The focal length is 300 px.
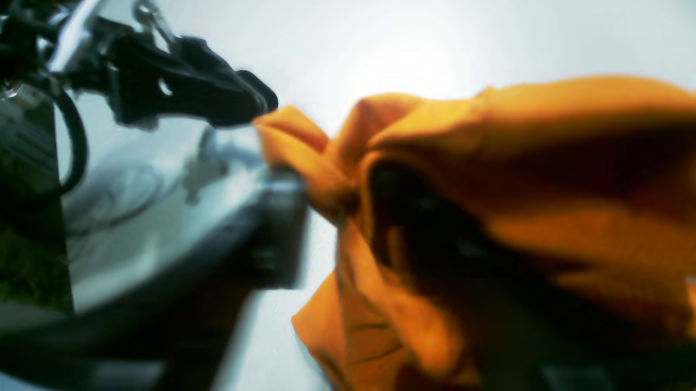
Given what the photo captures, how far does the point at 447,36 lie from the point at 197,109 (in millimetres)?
240

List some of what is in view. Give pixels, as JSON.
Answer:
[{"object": "cloth", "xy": [489, 217]}]

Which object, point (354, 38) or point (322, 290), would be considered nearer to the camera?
point (322, 290)

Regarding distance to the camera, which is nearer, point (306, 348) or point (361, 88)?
point (306, 348)

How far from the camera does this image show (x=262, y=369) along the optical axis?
0.647 feet

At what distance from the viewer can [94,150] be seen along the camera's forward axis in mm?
336

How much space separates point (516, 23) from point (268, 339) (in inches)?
13.65

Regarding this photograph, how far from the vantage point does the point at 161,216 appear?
27.4 cm

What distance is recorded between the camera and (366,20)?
0.328 metres

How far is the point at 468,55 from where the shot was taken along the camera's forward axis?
0.901 ft

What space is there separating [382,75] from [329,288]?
20.4cm

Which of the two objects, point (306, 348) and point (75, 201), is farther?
point (75, 201)

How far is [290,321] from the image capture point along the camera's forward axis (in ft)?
0.679

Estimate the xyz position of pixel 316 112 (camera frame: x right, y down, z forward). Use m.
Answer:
(-0.030, -0.080, 0.286)

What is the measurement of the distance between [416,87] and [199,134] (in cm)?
22.2

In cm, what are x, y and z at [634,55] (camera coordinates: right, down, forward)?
(23.0, -11.3, 23.5)

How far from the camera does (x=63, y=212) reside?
306 mm

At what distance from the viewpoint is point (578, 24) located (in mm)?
261
